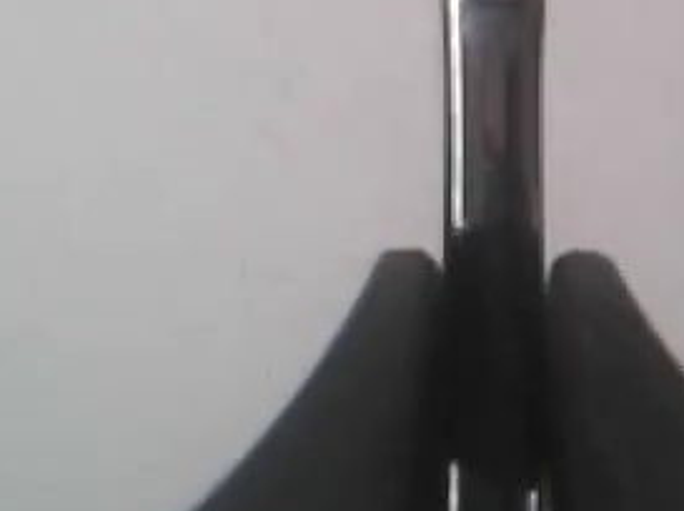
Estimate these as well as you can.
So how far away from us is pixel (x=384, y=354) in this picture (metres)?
0.095
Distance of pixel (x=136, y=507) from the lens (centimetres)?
25.7
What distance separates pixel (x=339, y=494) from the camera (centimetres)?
8.3
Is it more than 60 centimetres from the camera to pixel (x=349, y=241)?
Nope.
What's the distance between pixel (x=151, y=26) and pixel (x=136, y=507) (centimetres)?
9.4
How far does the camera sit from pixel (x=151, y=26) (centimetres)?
25.0
